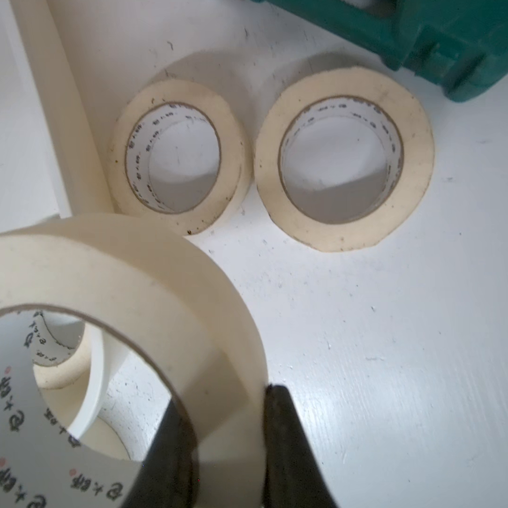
If the roll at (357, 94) were picked up and set down at the teal tool case at (476, 8), it would have traveled across the image to the right.
In this shot, the vertical image direction of the roll with respect to the teal tool case at (476, 8) is down.
